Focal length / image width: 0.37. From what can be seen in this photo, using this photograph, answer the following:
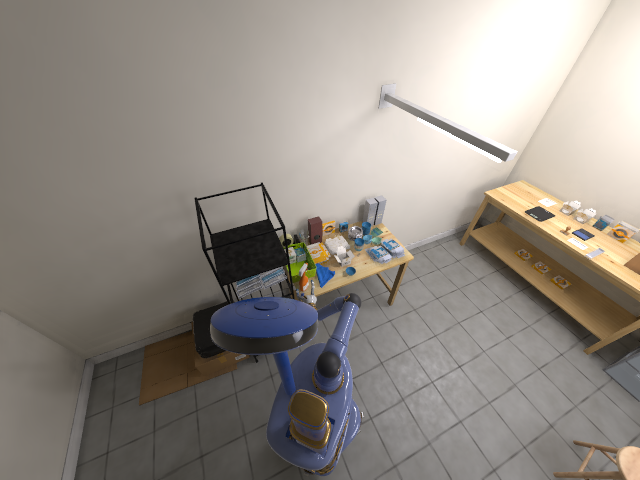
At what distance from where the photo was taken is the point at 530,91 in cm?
223.4

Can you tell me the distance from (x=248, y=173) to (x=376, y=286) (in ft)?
5.996

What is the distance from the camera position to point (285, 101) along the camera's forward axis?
1.465 m

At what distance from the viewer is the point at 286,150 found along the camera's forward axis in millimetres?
1663

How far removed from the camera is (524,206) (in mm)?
2528

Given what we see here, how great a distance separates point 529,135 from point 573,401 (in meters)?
2.457

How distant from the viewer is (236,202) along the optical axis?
5.784 feet

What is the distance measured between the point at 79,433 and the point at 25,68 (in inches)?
91.51

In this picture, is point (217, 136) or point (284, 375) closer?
point (284, 375)

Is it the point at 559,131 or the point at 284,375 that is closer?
the point at 284,375

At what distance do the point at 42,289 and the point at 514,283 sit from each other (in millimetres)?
4082

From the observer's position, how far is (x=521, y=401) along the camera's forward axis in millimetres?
2017

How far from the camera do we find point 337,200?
7.027 ft

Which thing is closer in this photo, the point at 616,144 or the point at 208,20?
the point at 208,20

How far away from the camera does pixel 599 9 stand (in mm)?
1956

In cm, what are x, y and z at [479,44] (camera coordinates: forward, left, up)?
(173.3, -108.4, 132.9)

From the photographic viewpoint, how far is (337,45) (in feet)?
4.550

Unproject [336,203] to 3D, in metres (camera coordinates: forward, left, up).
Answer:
(2.160, -0.140, 0.309)

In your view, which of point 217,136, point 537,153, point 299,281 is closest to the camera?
point 217,136

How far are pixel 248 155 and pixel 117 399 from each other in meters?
2.188

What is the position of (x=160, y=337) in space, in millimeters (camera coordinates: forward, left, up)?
(2338, 1463, -894)

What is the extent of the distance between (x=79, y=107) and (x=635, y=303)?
4.265 m

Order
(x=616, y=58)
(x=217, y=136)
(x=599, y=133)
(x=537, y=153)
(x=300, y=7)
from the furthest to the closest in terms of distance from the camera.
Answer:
(x=537, y=153) > (x=599, y=133) > (x=616, y=58) > (x=217, y=136) > (x=300, y=7)
